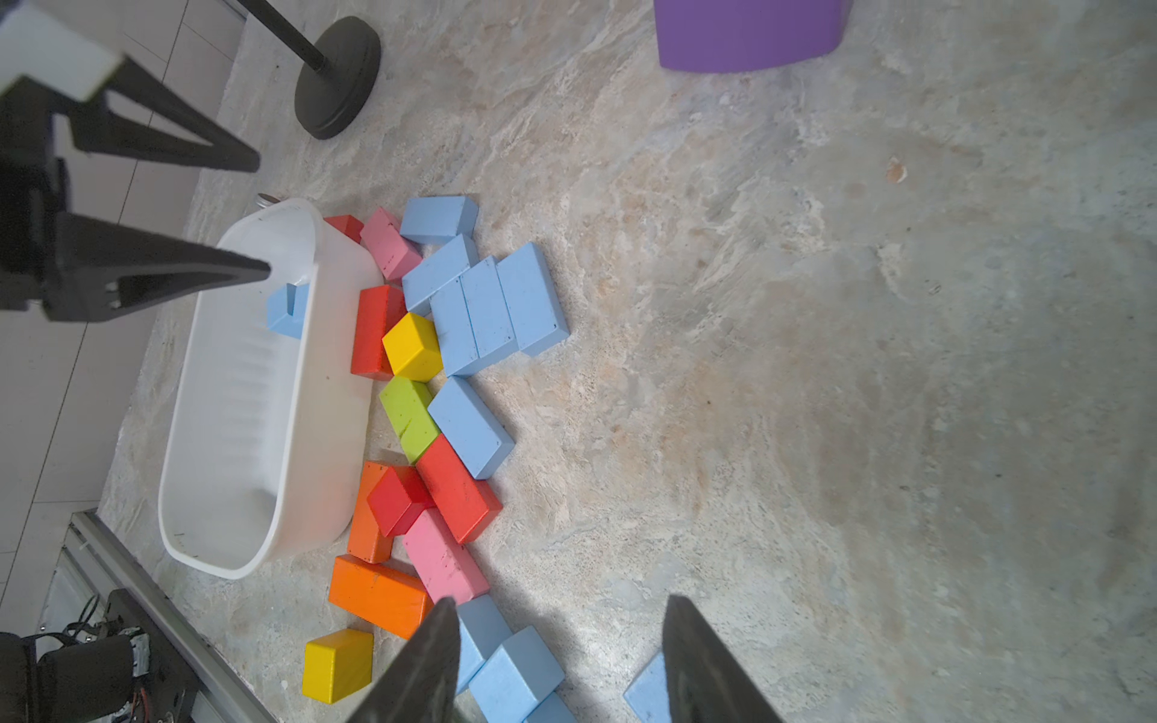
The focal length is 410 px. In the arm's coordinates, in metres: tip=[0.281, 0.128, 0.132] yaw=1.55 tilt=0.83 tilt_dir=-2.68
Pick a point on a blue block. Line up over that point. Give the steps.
Blue block: pixel (520, 673)
Where the gripper would land: (676, 552)
Offset right in the image ≈ -0.074 m
Offset up in the image ≈ -0.055 m
Image right, in the arm's axes = (cos(yaw), sin(yaw)) = (cos(1.55), sin(1.55)) = (0.021, 1.000)
Image up, in the arm's axes = (-sin(yaw), cos(yaw)) = (-1.000, 0.021)
Move = offset right · image right + offset up · image up = -0.074 · (0.021, 1.000) + (-0.055) · (-1.000, 0.021) = (0.053, -0.075) m
Goal = tip + move = (0.281, 0.128) + (0.053, -0.075) = (0.334, 0.053) m
Distance to move = √(0.053² + (-0.075)²) = 0.092 m
Lined up already (within 0.02 m)? 0.092 ≥ 0.02, so no
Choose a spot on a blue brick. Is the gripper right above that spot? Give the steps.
Blue brick: pixel (440, 217)
Where the gripper would land: (676, 552)
Offset right in the image ≈ -0.155 m
Offset up in the image ≈ 0.211 m
Image right, in the arm's axes = (cos(yaw), sin(yaw)) = (cos(1.55), sin(1.55)) = (0.021, 1.000)
Image up, in the arm's axes = (-sin(yaw), cos(yaw)) = (-1.000, 0.021)
Move = offset right · image right + offset up · image up = -0.155 · (0.021, 1.000) + 0.211 · (-1.000, 0.021) = (-0.214, -0.151) m
Goal = tip + move = (0.281, 0.128) + (-0.214, -0.151) = (0.067, -0.023) m
Distance to move = √((-0.214)² + (-0.151)²) = 0.262 m
Lined up (within 0.02 m)? 0.262 ≥ 0.02, so no
